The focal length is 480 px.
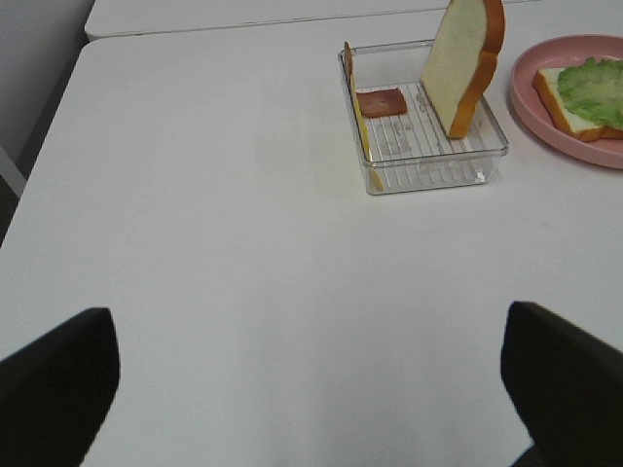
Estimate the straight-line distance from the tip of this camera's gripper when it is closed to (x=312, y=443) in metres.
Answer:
0.241

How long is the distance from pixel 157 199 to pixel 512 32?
1.660ft

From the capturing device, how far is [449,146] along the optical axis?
1.673 ft

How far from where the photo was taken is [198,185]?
490 millimetres

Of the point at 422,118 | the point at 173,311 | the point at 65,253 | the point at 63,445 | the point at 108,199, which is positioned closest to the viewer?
the point at 63,445

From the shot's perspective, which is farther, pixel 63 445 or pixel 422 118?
pixel 422 118

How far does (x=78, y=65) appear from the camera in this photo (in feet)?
2.097

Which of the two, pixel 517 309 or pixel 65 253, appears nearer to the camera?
pixel 517 309

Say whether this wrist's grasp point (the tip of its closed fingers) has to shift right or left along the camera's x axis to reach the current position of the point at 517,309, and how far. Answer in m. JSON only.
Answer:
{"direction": "right", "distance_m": 0.049}

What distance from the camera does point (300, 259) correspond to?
1.398 feet

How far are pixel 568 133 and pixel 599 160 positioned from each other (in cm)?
4.0

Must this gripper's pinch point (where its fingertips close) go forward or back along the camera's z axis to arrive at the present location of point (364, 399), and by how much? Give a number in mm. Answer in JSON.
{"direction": "forward", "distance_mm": 224}

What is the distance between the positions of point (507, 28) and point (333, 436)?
22.41 inches

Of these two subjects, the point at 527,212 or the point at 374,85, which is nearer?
the point at 527,212

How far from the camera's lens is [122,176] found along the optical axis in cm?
50.3

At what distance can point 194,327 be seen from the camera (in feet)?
1.272

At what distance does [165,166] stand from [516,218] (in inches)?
13.86

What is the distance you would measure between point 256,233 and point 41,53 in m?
0.445

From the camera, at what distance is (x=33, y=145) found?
25.14 inches

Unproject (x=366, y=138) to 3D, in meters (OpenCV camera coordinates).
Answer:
(0.055, -0.072, 0.468)

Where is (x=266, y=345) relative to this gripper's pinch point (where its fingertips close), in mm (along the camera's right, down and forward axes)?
(-34, 72, 254)

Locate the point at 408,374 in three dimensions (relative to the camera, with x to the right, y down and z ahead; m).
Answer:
(0.073, 0.119, 0.355)

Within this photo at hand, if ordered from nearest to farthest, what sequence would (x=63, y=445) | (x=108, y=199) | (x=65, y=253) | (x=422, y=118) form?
1. (x=63, y=445)
2. (x=65, y=253)
3. (x=108, y=199)
4. (x=422, y=118)

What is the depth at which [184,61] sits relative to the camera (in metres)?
0.635

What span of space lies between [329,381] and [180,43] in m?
0.509

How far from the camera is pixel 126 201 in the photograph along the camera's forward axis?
18.87 inches

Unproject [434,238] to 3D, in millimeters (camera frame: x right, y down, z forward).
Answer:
(113, 24, 434)
